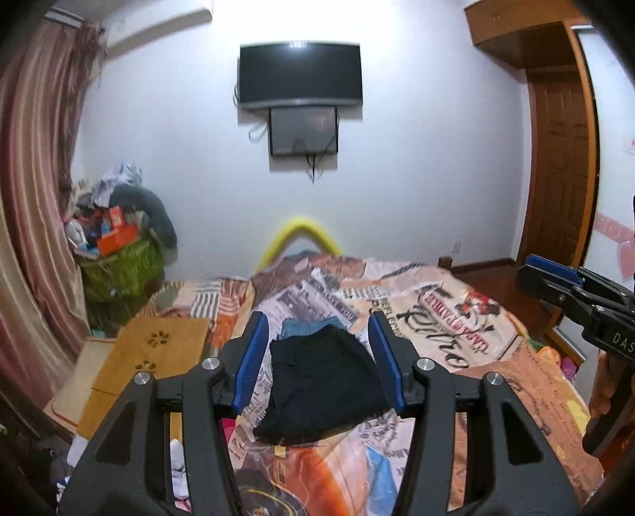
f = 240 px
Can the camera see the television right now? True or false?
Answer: true
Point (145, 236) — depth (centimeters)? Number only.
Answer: 125.7
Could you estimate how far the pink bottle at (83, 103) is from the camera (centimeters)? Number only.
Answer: not found
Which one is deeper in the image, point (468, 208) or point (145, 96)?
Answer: point (468, 208)
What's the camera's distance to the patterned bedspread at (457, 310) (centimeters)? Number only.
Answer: 61.4
